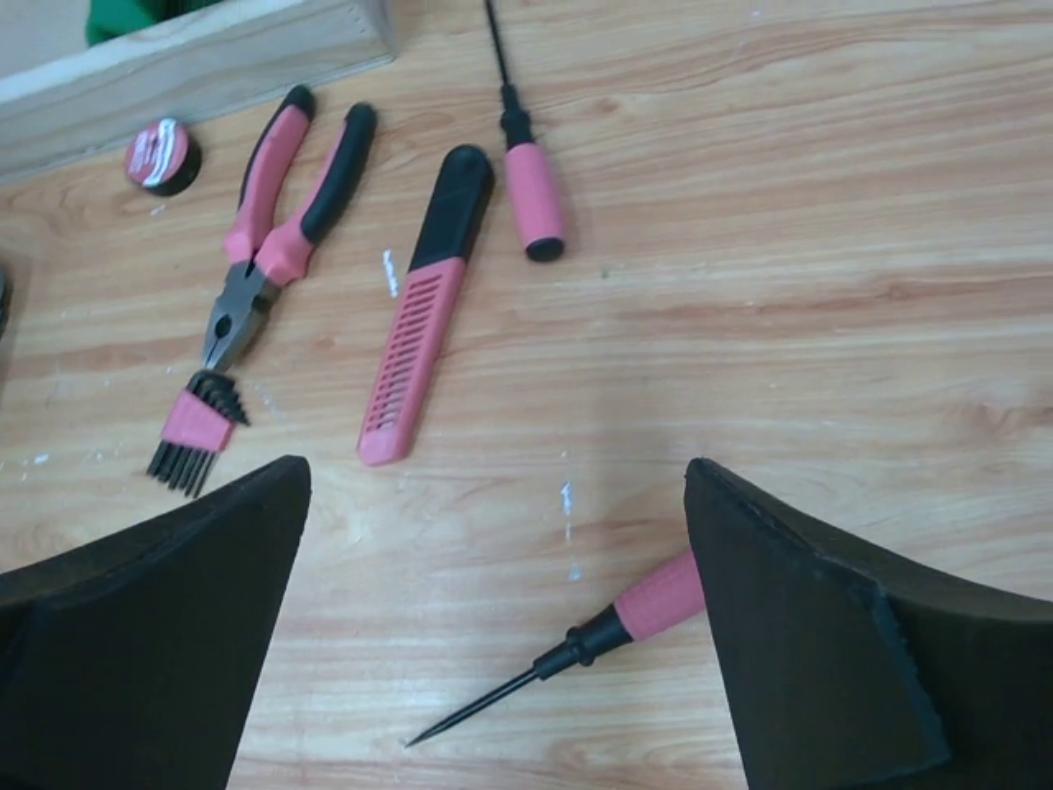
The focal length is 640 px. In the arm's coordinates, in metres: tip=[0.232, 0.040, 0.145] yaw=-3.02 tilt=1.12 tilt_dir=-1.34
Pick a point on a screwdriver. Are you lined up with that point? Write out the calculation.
Screwdriver: at (663, 599)
Going straight down, the gripper lands at: (573, 508)
Offset right in the picture ≈ 0.037 m
Offset up in the picture ≈ -0.036 m
Picture right, in the arm's axes = (cos(yaw), sin(yaw)) = (cos(-3.02), sin(-3.02)) = (-0.993, -0.121)
Picture up, in the arm's axes = (-sin(yaw), cos(yaw)) = (0.121, -0.993)
Move = offset right * picture right + offset up * picture up = 0.037 * (-0.993, -0.121) + (-0.036) * (0.121, -0.993) = (-0.041, 0.031) m
New position = tip + move = (0.232, 0.040) + (-0.041, 0.031) = (0.191, 0.071) m
Distance to move = sqrt((-0.041)^2 + 0.031^2) = 0.051 m
Lined up (within 0.02 m)? 0.051 >= 0.02, so no
